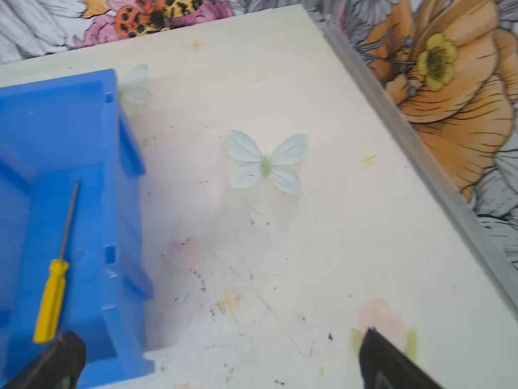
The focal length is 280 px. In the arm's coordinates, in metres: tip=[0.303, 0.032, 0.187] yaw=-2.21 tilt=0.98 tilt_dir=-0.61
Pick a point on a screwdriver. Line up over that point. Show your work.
Screwdriver: at (56, 272)
Where the gripper would land: (228, 347)
Offset right in the image ≈ -0.165 m
Offset up in the image ≈ 0.061 m
Image right, in the arm's axes = (cos(yaw), sin(yaw)) = (cos(-2.21), sin(-2.21)) = (-0.597, -0.803)
Image up, in the arm's axes = (-sin(yaw), cos(yaw)) = (0.803, -0.597)
Move = offset right × image right + offset up × image up = -0.165 × (-0.597, -0.803) + 0.061 × (0.803, -0.597) = (0.147, 0.096) m
New position = tip + move = (0.303, 0.032) + (0.147, 0.096) = (0.450, 0.128) m
Distance to move = √(0.147² + 0.096²) = 0.176 m
Lined up before the move (within 0.02 m)? 0.176 ≥ 0.02, so no
